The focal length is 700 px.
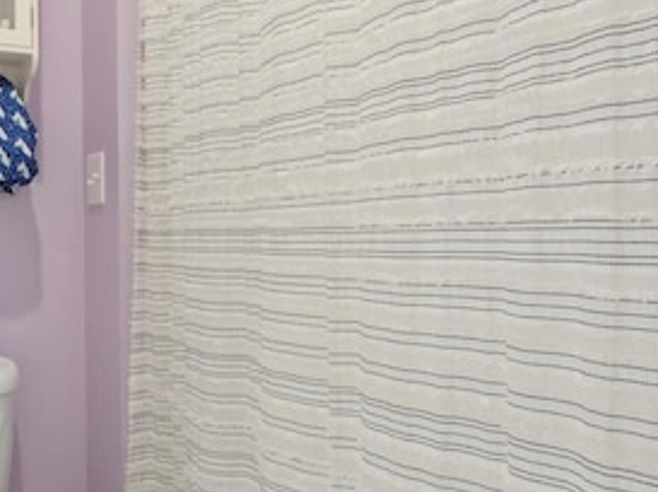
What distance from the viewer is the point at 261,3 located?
1146 millimetres

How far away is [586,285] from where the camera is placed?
0.68 m

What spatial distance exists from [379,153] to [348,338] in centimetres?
27

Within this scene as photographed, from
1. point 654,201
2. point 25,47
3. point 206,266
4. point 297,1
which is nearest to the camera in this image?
point 654,201

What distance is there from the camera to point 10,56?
5.22 ft

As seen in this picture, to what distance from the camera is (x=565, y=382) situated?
0.70 metres

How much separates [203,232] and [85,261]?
62 centimetres

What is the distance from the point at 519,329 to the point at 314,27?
22.0 inches

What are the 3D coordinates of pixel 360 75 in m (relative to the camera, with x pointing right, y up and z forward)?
(0.04, 0.23, 0.96)

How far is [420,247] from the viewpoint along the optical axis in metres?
0.88

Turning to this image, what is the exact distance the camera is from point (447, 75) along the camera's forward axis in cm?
84

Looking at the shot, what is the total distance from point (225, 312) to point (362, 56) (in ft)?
1.77

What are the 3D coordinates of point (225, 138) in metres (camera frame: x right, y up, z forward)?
(-0.19, 0.19, 1.24)

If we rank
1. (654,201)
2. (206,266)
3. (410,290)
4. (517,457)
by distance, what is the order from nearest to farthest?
(654,201) → (517,457) → (410,290) → (206,266)

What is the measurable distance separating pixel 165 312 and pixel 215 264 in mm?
257

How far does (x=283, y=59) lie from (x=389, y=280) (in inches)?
16.5

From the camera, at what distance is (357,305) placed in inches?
38.3

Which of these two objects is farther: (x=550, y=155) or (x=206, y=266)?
(x=206, y=266)

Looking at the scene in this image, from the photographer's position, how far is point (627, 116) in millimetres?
648

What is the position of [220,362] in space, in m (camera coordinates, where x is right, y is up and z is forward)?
(-0.20, -0.21, 1.27)

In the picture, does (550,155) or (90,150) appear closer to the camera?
(550,155)

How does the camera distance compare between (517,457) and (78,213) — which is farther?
(78,213)

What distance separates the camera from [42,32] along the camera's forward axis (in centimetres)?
172
